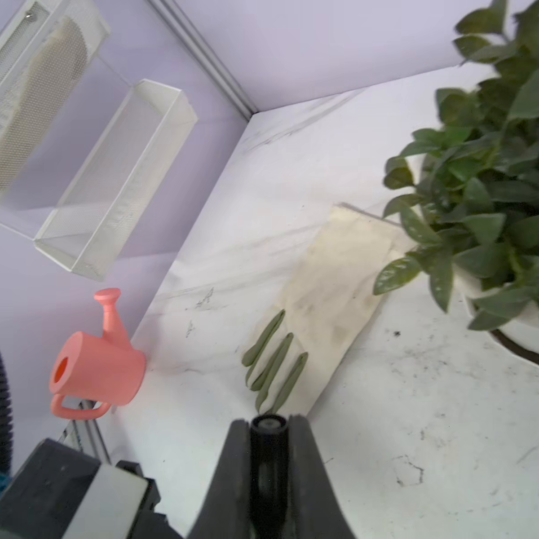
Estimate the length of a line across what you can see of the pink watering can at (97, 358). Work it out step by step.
Physical size ≈ 14.1 cm
Edges: (67, 340), (140, 384)
Size in pixels = √((140 − 67)² + (384 − 340)²) = 85 px
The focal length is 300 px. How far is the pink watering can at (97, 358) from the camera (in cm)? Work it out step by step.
Distance = focal length × physical size / size in pixels = 300 × 14.1 / 85 = 49.8 cm
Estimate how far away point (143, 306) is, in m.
0.68
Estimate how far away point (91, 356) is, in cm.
49.1
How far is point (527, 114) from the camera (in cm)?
9.7
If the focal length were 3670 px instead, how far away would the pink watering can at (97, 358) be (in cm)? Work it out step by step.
Distance = focal length × physical size / size in pixels = 3670 × 14.1 / 85 = 608.8 cm
